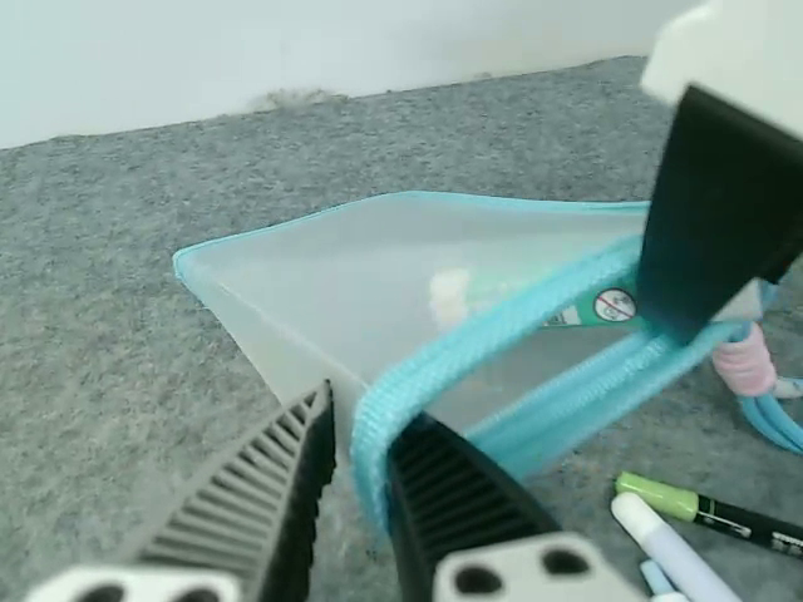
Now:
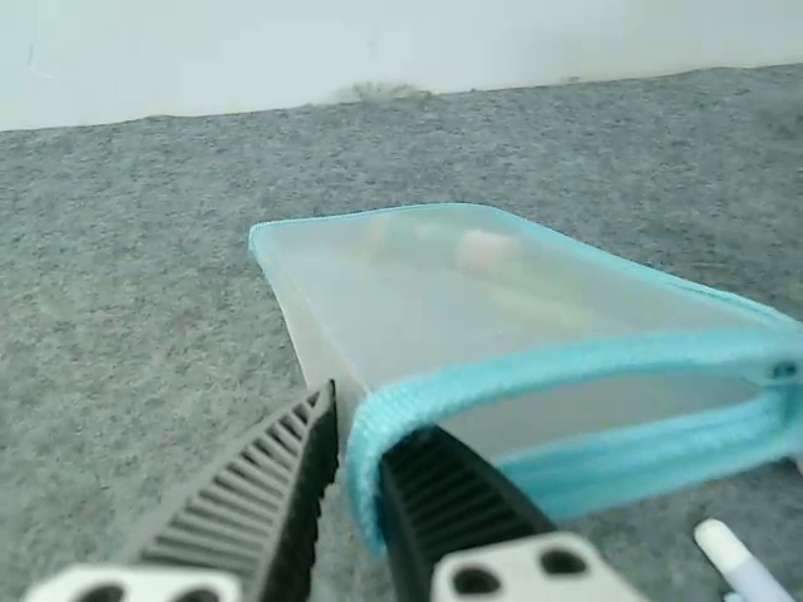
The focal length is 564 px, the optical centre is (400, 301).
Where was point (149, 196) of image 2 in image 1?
[58, 220]
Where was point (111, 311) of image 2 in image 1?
[19, 343]
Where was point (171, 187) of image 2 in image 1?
[81, 209]
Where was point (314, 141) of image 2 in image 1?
[230, 151]
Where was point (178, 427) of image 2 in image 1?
[95, 456]
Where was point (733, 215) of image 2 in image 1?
[640, 197]
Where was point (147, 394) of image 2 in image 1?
[60, 426]
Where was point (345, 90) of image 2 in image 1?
[259, 99]
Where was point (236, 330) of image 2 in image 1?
[154, 351]
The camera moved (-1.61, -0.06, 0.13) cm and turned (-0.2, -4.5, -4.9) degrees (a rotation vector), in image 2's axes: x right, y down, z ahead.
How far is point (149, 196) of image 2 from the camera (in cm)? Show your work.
In image 1: (58, 220)
Lens distortion: small
Without the rotation = (58, 220) rotated by (0.2, 4.5, 4.9) degrees = (123, 196)
Shift in x = 123 - 149 = -26 px
Pixels from centre = 123 - 400 = -277 px
Depth = (focal length * move right - pixels from centre * move ahead) / shift = (564 * (-1.61) - (-277) * 0.13) / (-26) = (-908.04 - (-36.01)) / (-26) = -872.03 / (-26) = 33.5 cm
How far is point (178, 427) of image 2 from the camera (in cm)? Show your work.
In image 1: (95, 456)
Lens distortion: small
Without the rotation = (95, 456) rotated by (0.2, 4.5, 4.9) degrees = (139, 424)
Shift in x = 139 - 178 = -39 px
Pixels from centre = 139 - 400 = -261 px
Depth = (focal length * move right - pixels from centre * move ahead) / shift = (564 * (-1.61) - (-261) * 0.13) / (-39) = (-908.04 - (-33.93)) / (-39) = -874.11 / (-39) = 22.4 cm
